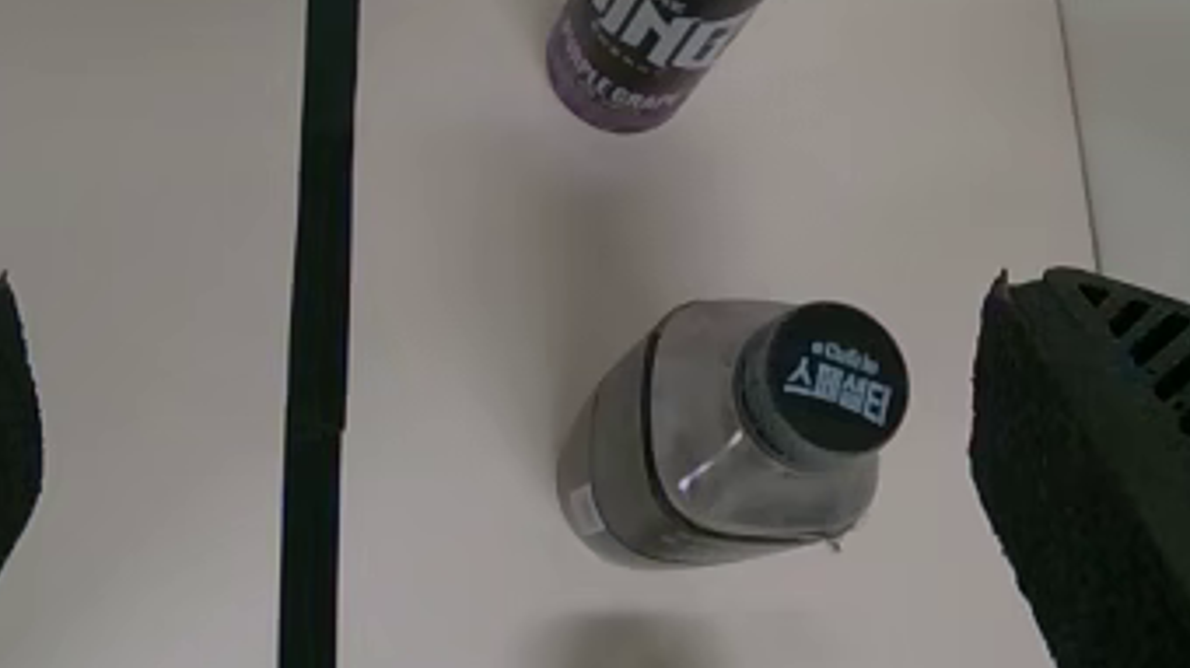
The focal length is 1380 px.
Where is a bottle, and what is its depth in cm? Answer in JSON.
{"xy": [736, 428], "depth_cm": 34.5}
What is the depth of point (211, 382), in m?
0.454
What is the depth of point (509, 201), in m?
0.503
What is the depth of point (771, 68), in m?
0.552
